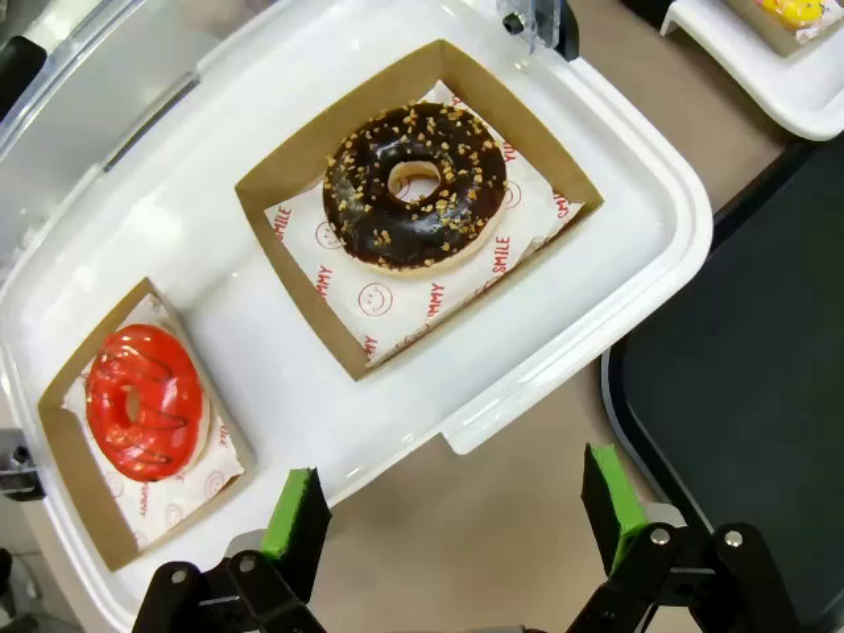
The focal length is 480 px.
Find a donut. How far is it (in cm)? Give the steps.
Position in the image: (441, 141)
Opposite edges: (325, 213), (505, 164)
Span in the image = √((505 − 325)² + (213 − 164)²) = 187 px
Actual span ≈ 9.0 cm
Distance = focal length × actual span ÷ span in the image = 480 × 9.0 ÷ 187 = 23.1 cm
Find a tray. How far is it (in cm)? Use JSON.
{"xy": [160, 216], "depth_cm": 28.2}
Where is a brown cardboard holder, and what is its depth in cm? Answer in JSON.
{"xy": [294, 165], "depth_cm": 24.9}
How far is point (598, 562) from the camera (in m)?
0.220
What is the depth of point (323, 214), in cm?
25.5
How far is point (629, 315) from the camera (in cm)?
21.2
